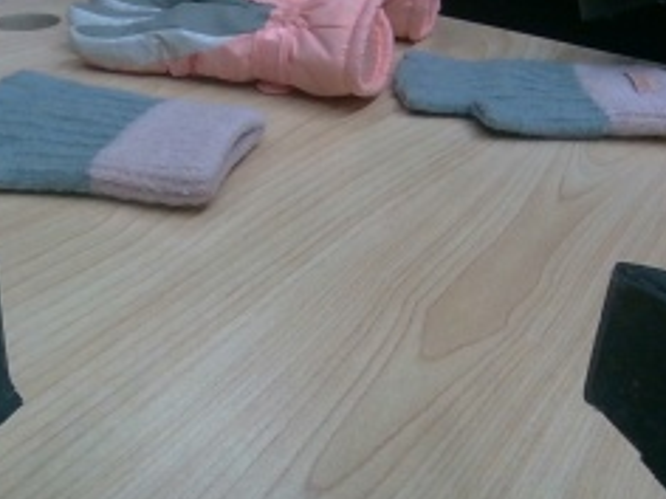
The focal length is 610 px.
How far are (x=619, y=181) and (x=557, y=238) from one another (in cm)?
7.0

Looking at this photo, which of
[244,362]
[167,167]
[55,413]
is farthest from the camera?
[167,167]

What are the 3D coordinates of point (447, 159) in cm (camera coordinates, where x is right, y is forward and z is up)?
(5.3, 30.4, 4.3)

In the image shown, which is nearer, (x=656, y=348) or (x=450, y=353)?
(x=656, y=348)

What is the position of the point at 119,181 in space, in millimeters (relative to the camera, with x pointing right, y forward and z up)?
(-85, 236, 27)

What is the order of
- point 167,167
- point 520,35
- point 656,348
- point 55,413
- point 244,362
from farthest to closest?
point 520,35, point 167,167, point 244,362, point 55,413, point 656,348

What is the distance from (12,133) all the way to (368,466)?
0.21m

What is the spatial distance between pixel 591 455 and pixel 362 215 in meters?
0.12

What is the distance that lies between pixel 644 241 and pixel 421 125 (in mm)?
123

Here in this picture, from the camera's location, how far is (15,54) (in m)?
0.37

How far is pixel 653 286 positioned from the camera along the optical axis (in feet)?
0.29

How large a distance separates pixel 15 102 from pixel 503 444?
0.27 m

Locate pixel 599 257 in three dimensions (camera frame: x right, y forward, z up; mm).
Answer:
(98, 246, -3)

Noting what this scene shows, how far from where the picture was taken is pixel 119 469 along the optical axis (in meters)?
0.14

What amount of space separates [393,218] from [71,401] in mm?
145

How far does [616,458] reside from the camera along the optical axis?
0.17 metres

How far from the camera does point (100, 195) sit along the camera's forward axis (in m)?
0.24

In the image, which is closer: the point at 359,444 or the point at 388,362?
the point at 359,444

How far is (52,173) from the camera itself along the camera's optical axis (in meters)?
0.24

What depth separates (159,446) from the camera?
14.9cm

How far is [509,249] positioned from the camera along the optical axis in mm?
244

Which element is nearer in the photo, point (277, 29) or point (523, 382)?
point (523, 382)

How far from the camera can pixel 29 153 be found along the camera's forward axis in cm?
24.6
